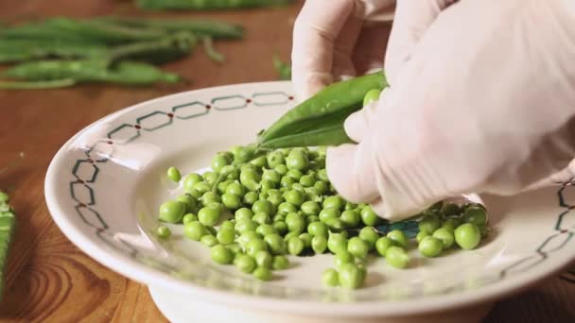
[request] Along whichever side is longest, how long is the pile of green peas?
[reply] 14.3 centimeters
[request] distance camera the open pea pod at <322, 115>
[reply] 47.5 centimeters
